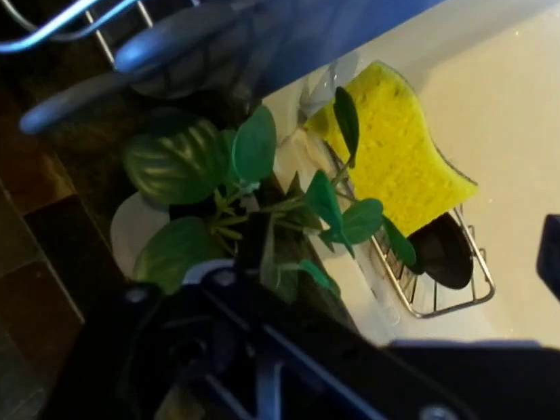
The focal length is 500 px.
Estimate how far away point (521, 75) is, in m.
0.47
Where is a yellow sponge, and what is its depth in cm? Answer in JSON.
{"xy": [389, 153], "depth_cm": 35.0}
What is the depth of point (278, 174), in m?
0.34
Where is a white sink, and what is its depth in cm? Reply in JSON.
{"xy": [552, 135], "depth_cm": 47.6}
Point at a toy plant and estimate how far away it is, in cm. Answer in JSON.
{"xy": [324, 198], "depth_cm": 25.6}
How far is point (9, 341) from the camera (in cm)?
29.0
